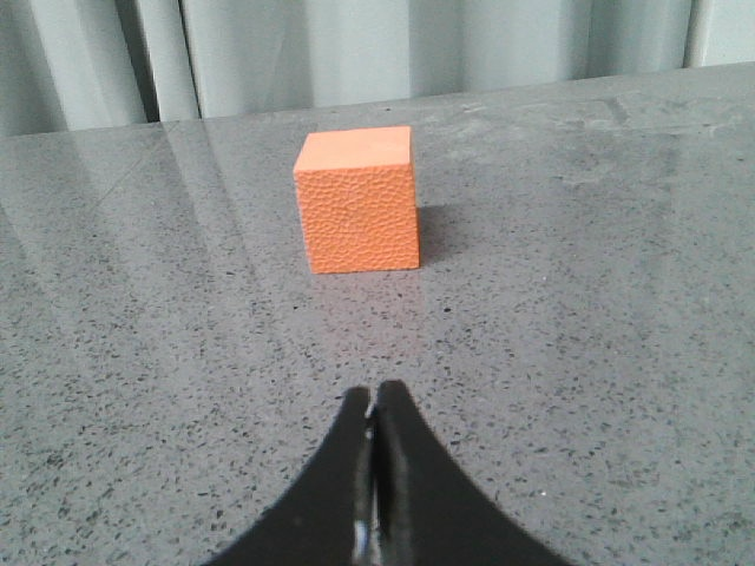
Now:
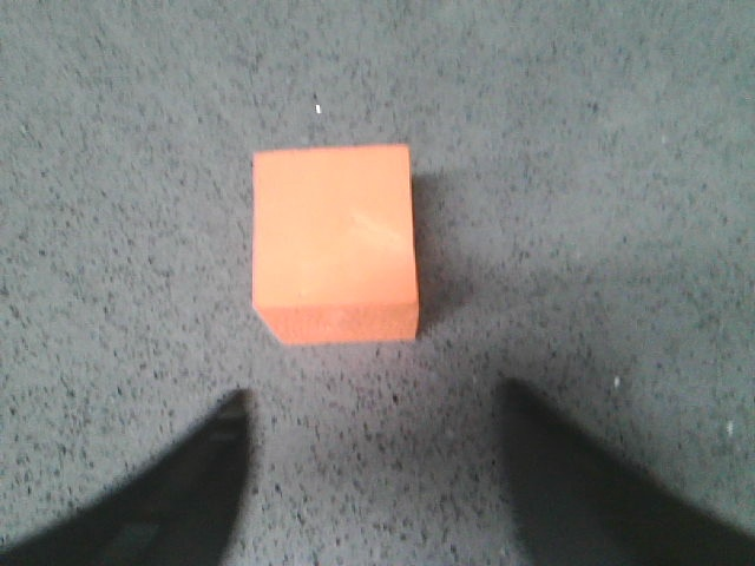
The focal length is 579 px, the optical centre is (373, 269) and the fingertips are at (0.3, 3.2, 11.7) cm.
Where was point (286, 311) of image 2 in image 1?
[315, 177]
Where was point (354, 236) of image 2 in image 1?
[369, 148]
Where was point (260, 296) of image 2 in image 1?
[299, 167]
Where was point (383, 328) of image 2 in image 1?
[391, 239]
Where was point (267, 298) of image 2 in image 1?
[304, 168]
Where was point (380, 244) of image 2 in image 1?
[387, 149]
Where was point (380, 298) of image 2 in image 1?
[384, 163]
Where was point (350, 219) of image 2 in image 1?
[368, 146]
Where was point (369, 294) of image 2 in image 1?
[377, 162]
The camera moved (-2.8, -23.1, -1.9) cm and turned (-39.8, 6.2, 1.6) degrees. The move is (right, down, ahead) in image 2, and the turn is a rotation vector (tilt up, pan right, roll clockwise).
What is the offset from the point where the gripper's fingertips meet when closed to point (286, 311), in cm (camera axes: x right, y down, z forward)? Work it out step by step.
In image 1: (315, 177)
Lens distortion: small
Without the rotation = (315, 177) rotated by (39.8, -6.2, -1.6) degrees = (189, -400)
Disparity in y = -400 - 311 = -711 px
Pixels from centre = -400 - 269 = -669 px
Depth = (focal length * move down - pixels from centre * move ahead) / disparity = (579 * (-23.1) - (-669) * (-1.9)) / (-711) = (-13374.9 - 1271.1) / (-711) = -14646 / (-711) = 20.6 cm
Right of the camera = (x - centre x) * depth / focal length = (286 - 373) * 20.6 / 579 = -3.1 cm
Down from the camera = (y - centre y) * depth / focal length = (311 - 269) * 20.6 / 579 = 1.5 cm
From the fingertips = (right, down, depth) - fingertips = (-3.1, 1.5, 20.6) - (0.3, 3.2, 11.7) = (-3.4, -1.7, 8.9) cm
Between the fingers? no
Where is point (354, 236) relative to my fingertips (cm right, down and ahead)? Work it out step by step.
In image 1: (369, 148)
Lens distortion: small
Without the rotation = (369, 148) rotated by (39.8, -6.2, -1.6) degrees = (268, -466)
Disparity in y = -466 - 236 = -702 px
Pixels from centre = -466 - 269 = -735 px
Depth = (focal length * move down - pixels from centre * move ahead) / disparity = (579 * (-23.1) - (-735) * (-1.9)) / (-702) = (-13374.9 - 1396.5) / (-702) = -14771.4 / (-702) = 21.0 cm
Right of the camera = (x - centre x) * depth / focal length = (354 - 373) * 21.0 / 579 = -0.7 cm
Down from the camera = (y - centre y) * depth / focal length = (236 - 269) * 21.0 / 579 = -1.2 cm
From the fingertips = (right, down, depth) - fingertips = (-0.7, -1.2, 21.0) - (0.3, 3.2, 11.7) = (-1.0, -4.4, 9.3) cm
Between the fingers? no
